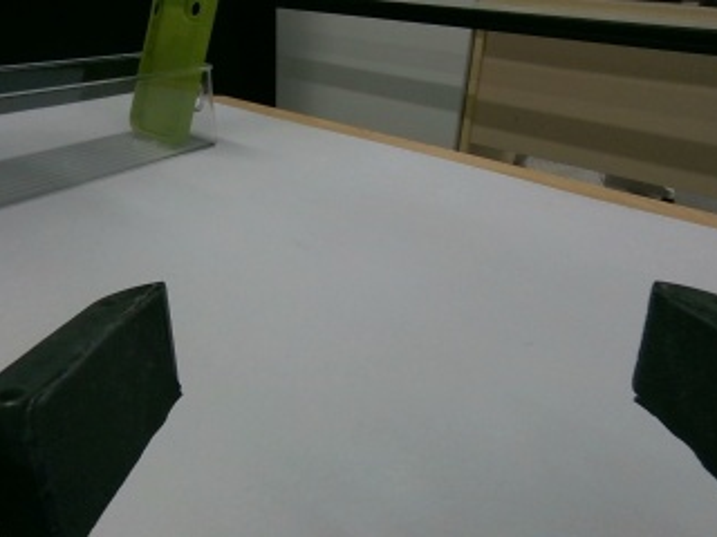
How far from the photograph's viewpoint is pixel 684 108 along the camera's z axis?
1.209 meters

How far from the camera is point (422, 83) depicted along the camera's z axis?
1533 mm

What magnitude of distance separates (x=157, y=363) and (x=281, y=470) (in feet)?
0.350

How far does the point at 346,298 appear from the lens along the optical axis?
26.7 cm

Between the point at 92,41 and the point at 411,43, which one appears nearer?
the point at 92,41

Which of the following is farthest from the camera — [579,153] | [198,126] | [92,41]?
[579,153]

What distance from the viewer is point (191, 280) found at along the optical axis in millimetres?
277

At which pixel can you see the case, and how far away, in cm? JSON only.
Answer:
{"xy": [175, 68], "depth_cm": 45.2}

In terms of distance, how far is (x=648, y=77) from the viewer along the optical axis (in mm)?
1220

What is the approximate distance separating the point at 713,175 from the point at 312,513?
4.799 ft

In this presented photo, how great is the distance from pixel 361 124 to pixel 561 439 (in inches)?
64.86

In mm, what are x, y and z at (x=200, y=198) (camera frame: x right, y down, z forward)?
(-121, -54, 374)

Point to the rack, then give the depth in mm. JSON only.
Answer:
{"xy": [21, 173], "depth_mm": 351}

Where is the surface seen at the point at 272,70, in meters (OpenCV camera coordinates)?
(-0.271, -0.624, 1.529)

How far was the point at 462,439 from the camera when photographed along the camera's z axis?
18.9 centimetres

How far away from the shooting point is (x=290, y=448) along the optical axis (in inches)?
7.22

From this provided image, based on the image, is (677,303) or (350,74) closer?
(677,303)

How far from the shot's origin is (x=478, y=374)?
0.723 feet

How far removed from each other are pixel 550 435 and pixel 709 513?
0.055m
